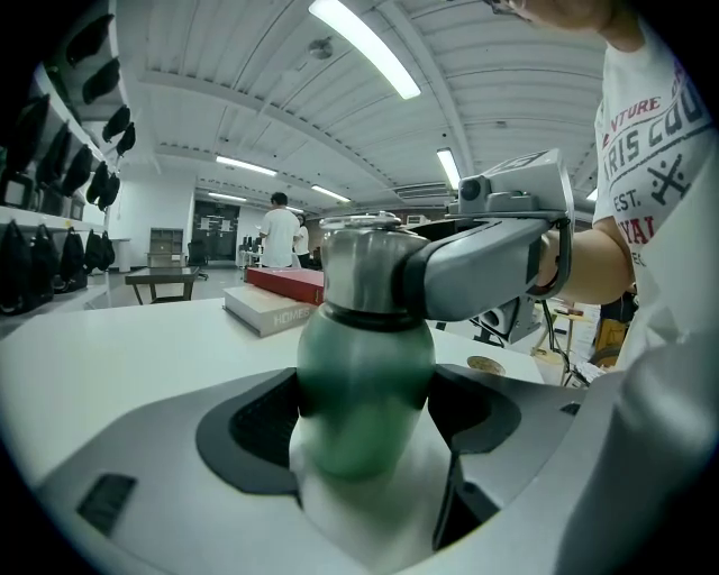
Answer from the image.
1. From the green bottle at (365, 394), how far is the lid at (360, 264)? (Unit: mm) Roughly is fine. Leave out the unit.
60
2. Estimate how far from the lens the lid at (360, 264) is. (Unit: mm) Roughly is fine. Leave out the unit.
71
3. How far is the green bottle at (365, 394) from where the picture was taken? (Unit: mm) Roughly is fine. Leave out the unit.
71
4. Tell me how far into the scene the surface at (331, 383) sits, measured from the camera. (Unit: mm) Roughly is fine. Leave out the unit.
74
5. At what distance from the camera does the surface at (484, 165) appear? (Unit: mm) Roughly is fine. Leave out the unit.
2264
6. Estimate the distance that separates the surface at (310, 349) and the surface at (396, 431). (Unit: mm) Roughly is fine. Leave out the unit.
71
7. From the camera's point of view, is the surface at (360, 156) or the surface at (463, 160) farther away?
surface at (360, 156)
8. What's the length of the vector from the surface at (360, 156) to the surface at (484, 165)? (Unit: mm) Roughly is fine. Leave out the unit.
2336
